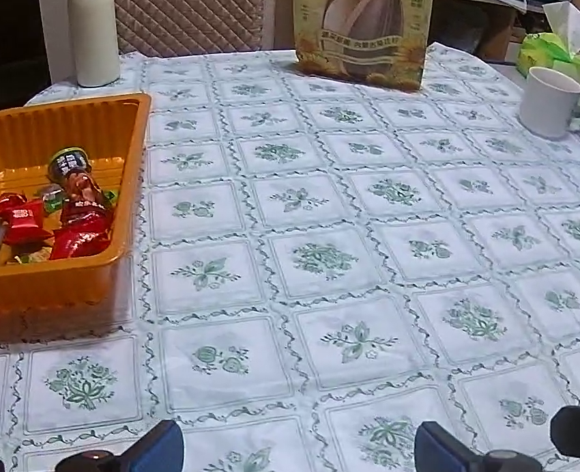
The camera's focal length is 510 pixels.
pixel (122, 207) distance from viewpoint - 36.4cm
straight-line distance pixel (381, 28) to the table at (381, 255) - 38.6cm
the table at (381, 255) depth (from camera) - 43.5cm
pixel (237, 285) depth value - 39.8cm
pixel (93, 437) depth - 28.9cm
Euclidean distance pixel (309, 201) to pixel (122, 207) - 19.0cm
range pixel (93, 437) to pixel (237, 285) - 16.3cm
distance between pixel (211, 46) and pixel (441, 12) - 75.1cm
